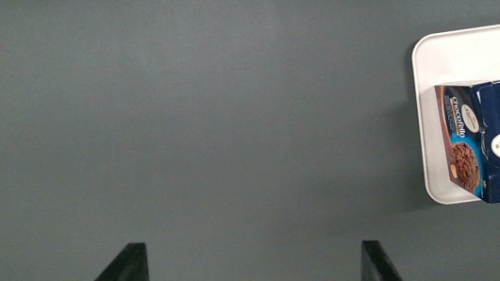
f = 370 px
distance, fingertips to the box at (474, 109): 334 millimetres
